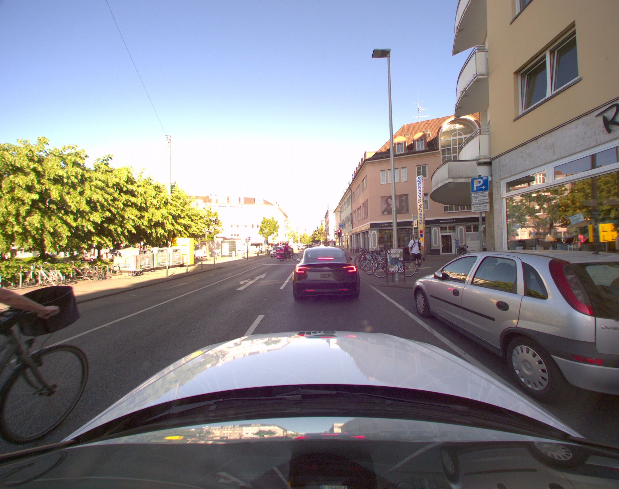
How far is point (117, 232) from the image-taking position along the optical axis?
47.7 ft

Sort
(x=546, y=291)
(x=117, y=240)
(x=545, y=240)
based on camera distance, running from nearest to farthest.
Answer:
1. (x=546, y=291)
2. (x=545, y=240)
3. (x=117, y=240)

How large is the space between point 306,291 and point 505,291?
403cm

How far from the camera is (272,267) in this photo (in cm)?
1648

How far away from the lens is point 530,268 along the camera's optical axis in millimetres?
2448

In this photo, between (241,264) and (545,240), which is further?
(241,264)

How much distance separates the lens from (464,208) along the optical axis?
79.0 ft

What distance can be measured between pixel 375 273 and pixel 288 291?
4.33m

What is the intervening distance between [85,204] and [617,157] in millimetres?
19451

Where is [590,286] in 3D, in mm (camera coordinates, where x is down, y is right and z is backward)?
(400, 2591, -2168)

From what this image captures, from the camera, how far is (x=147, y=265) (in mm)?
15025

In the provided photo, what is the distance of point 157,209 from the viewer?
657 inches

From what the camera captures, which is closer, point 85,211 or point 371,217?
point 85,211

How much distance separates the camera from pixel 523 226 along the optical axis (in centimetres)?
820

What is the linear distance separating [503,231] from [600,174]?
118 inches

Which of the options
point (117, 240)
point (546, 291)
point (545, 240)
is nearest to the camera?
point (546, 291)

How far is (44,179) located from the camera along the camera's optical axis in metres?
11.8

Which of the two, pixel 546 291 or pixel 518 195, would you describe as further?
pixel 518 195

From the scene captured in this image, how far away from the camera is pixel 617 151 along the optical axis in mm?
5054

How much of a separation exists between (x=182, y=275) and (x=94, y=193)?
242 inches

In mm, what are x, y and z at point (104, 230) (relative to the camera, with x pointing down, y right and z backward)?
(-774, -12774, -14149)

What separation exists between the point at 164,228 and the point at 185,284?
393 inches

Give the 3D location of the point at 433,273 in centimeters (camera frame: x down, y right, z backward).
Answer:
(55, 217, -419)
